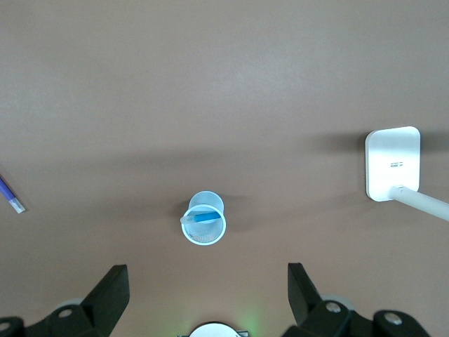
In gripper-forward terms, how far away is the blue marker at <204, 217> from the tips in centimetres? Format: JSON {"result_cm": 41.0}
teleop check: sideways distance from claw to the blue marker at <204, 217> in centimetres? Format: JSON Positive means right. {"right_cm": -3.2}
